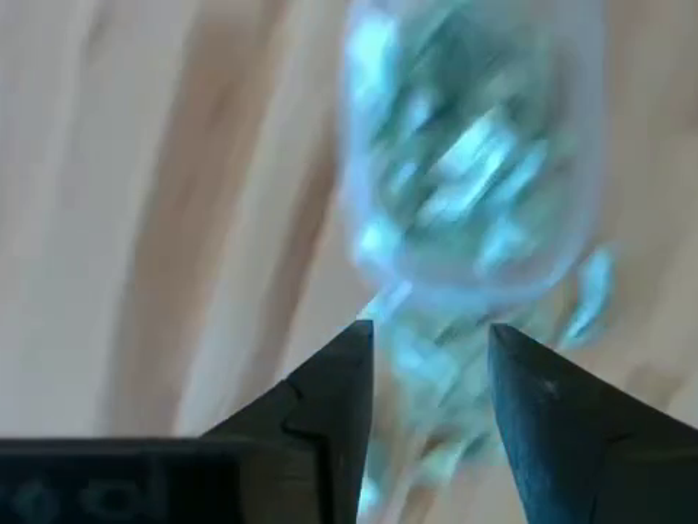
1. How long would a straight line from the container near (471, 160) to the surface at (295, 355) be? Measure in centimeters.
13.4
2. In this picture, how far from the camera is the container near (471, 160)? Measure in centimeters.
23.0
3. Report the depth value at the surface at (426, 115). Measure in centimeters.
22.3
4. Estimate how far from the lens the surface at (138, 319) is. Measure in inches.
9.8
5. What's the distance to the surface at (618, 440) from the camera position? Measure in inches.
2.2
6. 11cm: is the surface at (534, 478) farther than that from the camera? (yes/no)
no
